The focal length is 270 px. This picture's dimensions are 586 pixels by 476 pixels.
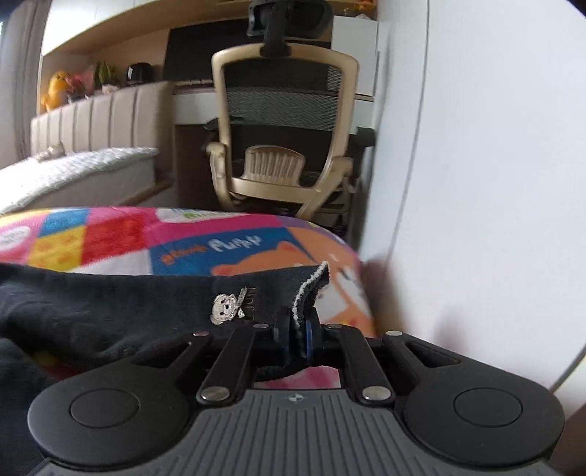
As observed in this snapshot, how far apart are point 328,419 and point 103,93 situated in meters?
1.761

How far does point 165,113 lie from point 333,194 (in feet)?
2.899

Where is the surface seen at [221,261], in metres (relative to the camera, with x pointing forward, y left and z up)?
(0.291, 0.083, -0.014)

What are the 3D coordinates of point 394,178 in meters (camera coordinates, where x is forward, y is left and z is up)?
(0.499, -0.189, 0.136)

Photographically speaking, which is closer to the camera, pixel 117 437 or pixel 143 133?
pixel 117 437

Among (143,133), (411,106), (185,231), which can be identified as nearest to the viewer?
(185,231)

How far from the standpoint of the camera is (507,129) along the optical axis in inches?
5.25

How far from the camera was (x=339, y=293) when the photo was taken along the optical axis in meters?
0.303

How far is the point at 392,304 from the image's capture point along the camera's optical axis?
398 millimetres

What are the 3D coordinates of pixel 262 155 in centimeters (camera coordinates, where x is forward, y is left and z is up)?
(85.4, 11.2, 30.4)

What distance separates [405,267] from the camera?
36.5 centimetres

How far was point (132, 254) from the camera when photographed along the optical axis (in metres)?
0.283

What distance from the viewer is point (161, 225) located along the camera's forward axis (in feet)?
1.106

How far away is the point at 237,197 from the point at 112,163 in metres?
0.534

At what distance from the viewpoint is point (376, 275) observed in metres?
0.556

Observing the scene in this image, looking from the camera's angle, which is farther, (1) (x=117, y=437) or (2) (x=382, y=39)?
(2) (x=382, y=39)

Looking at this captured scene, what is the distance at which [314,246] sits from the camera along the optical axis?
0.374 meters

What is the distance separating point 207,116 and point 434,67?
107.7 centimetres

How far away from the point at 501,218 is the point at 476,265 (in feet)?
0.144

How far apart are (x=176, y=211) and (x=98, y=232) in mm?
123

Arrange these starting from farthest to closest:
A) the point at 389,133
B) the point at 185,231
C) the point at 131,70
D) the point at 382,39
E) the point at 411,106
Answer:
the point at 131,70
the point at 382,39
the point at 389,133
the point at 411,106
the point at 185,231

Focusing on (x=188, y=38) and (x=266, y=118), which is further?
(x=188, y=38)

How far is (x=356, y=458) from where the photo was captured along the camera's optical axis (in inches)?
1.46
